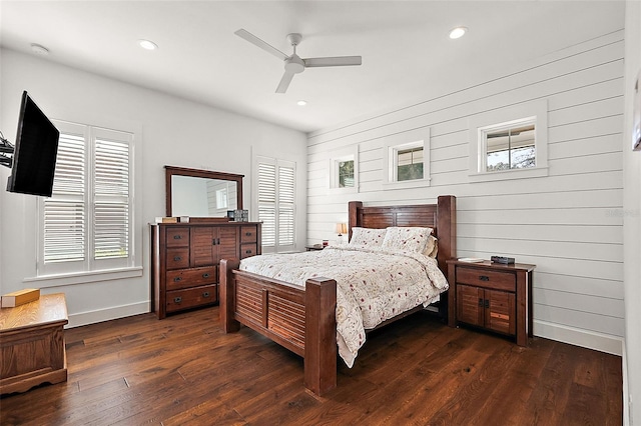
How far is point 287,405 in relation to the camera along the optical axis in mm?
2104

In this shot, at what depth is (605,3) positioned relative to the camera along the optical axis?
2.52 metres

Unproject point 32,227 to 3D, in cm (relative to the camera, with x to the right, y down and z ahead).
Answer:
(-320, 16, 334)

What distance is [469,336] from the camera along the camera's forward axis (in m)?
3.33

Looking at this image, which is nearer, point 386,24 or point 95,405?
point 95,405

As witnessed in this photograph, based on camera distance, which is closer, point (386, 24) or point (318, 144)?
point (386, 24)

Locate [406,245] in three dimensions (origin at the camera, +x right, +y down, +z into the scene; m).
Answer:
(1.12, 0.43, 3.95)

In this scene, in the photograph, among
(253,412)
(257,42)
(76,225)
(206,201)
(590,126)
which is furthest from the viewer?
(206,201)

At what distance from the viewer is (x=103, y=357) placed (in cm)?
280

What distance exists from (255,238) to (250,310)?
1.91 m

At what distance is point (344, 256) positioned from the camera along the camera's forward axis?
3.68 metres

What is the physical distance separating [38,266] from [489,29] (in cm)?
534

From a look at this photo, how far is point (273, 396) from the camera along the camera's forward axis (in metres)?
2.21

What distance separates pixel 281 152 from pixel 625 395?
5300mm

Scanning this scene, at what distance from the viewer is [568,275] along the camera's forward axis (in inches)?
123

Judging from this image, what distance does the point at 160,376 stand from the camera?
247 cm

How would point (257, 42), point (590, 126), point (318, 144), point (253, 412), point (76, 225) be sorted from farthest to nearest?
point (318, 144), point (76, 225), point (590, 126), point (257, 42), point (253, 412)

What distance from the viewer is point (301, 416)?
198 centimetres

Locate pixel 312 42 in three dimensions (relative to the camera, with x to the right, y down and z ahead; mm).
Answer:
(-77, -1745, 3072)

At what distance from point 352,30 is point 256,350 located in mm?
3244

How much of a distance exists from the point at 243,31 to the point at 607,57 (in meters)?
3.47

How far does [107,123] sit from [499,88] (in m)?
4.91

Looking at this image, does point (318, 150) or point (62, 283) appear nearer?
point (62, 283)
